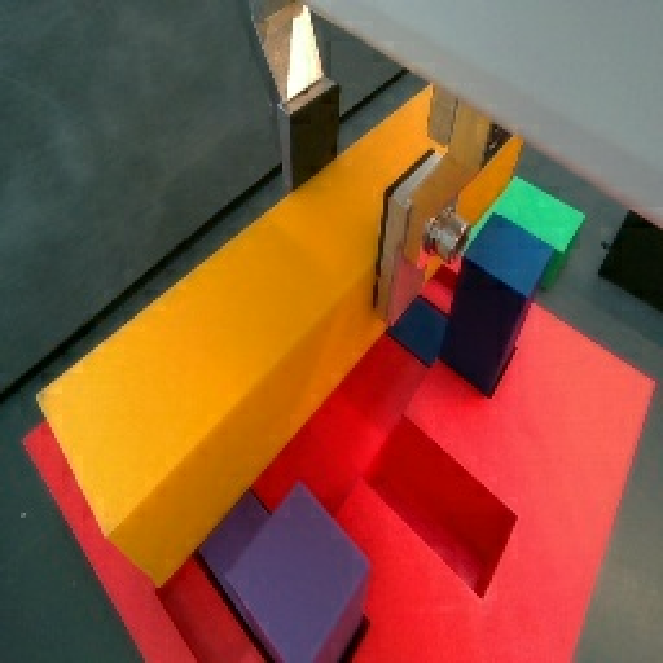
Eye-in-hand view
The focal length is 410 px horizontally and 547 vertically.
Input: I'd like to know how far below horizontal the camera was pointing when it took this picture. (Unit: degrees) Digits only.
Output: 50
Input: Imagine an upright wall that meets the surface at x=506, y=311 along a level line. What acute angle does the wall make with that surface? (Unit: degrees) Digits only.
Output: 1
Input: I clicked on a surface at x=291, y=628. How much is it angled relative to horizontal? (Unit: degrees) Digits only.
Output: 2
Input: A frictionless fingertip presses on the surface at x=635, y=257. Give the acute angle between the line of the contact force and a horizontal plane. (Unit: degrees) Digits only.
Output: 1
